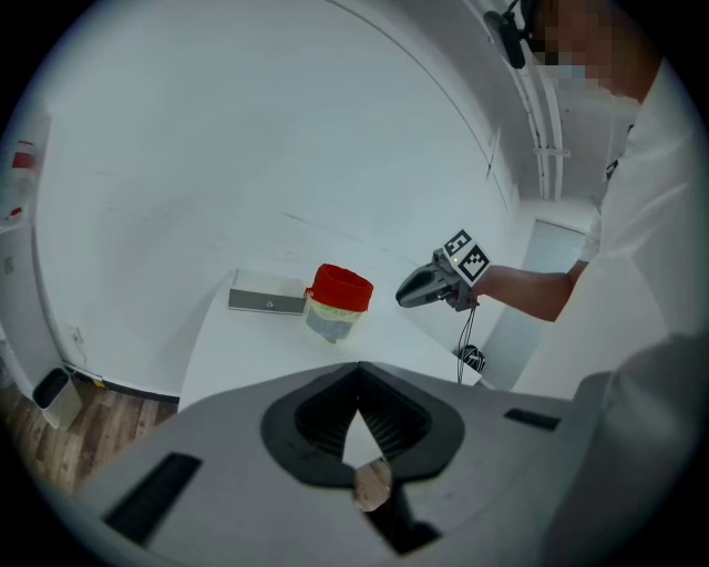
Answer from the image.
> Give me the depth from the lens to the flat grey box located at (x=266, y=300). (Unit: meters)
Estimated at 0.460 meters.
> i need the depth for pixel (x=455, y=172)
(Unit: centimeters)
Maybe 83.8 centimeters.
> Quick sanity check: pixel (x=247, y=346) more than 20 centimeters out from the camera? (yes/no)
yes
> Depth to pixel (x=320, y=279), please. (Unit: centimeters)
The depth is 44.4 centimeters.
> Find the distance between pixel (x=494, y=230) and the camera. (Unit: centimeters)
136.6 centimeters, roughly.
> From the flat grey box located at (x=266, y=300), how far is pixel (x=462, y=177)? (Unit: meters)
Straight line: 1.284 meters.
